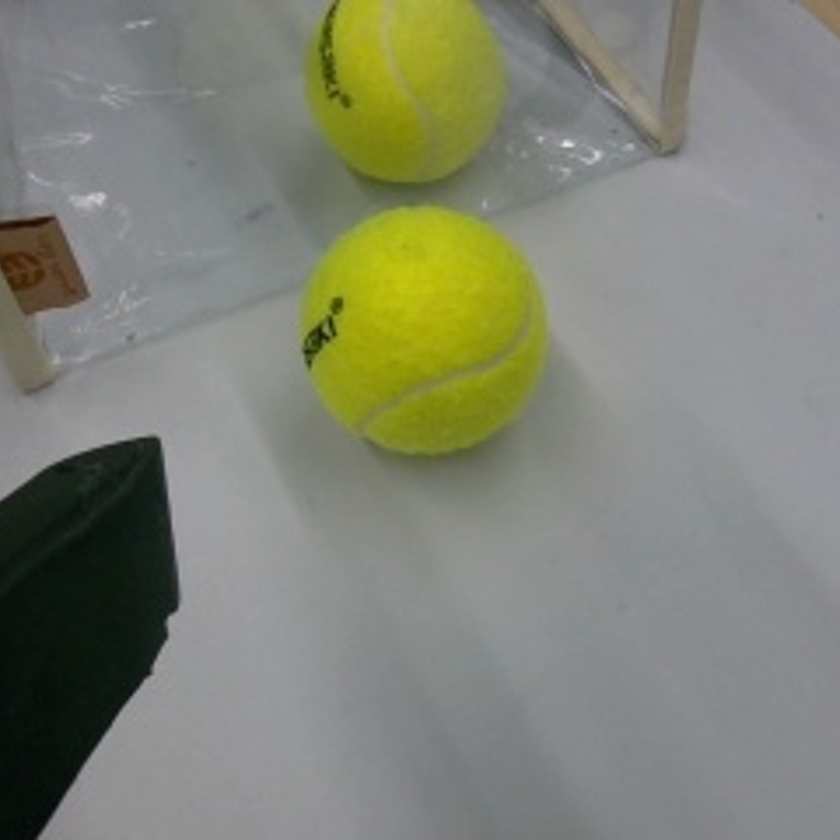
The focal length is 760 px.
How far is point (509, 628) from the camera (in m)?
0.20
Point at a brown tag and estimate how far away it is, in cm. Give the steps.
Position in the image: (26, 243)
Opposite edges: (8, 275), (67, 246)
Size in the image = √((67 - 8)² + (275 - 246)²) = 66 px
Actual size ≈ 1.7 cm
Distance from the camera = focal length × actual size / size in the image = 760 × 1.7 / 66 = 19.6 cm
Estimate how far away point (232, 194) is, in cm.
27.3
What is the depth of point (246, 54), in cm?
31.2
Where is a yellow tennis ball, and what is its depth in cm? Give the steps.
Position in the image: (425, 306)
Opposite edges: (423, 208), (423, 453)
Size in the image = 453 - 208 = 245 px
Actual size ≈ 6.1 cm
Distance from the camera = focal length × actual size / size in the image = 760 × 6.1 / 245 = 18.9 cm
